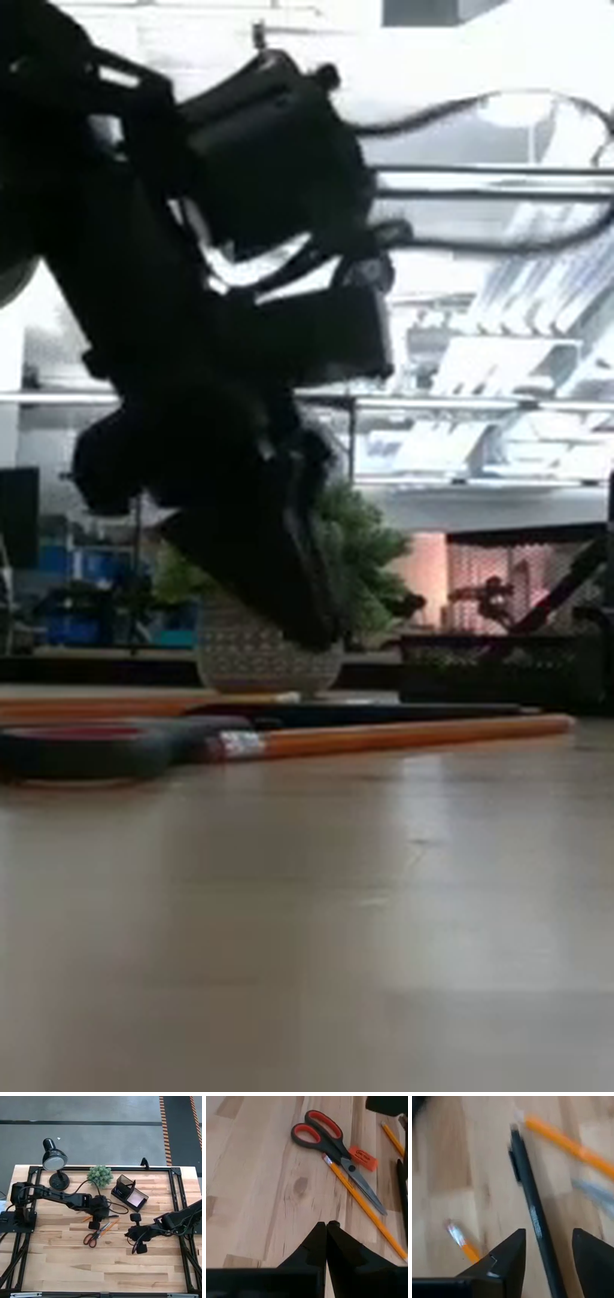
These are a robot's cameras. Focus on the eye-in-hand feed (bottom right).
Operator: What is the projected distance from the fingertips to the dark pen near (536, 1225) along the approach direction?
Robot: Around 1.2 inches forward.
